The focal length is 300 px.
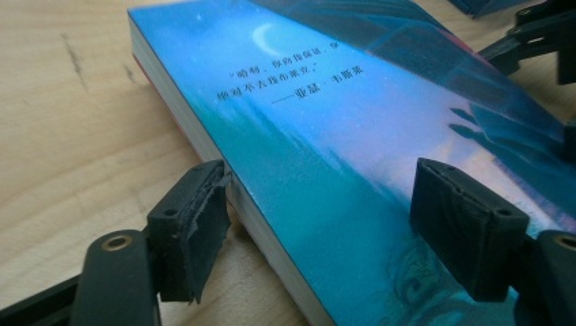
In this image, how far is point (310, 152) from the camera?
10.0 cm

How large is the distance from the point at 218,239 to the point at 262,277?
42mm

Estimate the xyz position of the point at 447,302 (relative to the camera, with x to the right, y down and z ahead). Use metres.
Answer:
(0.046, 0.040, 0.084)

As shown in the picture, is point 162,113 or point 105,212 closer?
point 105,212

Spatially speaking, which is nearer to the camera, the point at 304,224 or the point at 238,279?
the point at 304,224

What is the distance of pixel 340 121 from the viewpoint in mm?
113

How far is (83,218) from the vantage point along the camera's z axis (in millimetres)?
113

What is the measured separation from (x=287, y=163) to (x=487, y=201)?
0.179 ft

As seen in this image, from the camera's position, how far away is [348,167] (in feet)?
0.328

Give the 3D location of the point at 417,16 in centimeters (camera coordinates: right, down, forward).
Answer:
(8.5, -9.7, 19.3)

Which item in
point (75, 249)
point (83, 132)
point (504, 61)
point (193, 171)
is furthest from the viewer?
point (504, 61)

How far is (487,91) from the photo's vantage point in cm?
16.6

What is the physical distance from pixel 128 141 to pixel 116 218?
36mm

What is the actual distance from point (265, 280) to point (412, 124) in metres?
0.090

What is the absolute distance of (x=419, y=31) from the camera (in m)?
0.183

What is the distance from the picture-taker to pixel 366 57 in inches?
6.03

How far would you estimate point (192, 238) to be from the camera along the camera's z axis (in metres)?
0.068

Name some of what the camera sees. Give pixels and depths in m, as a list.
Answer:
- blue cover (353, 155): 0.103 m
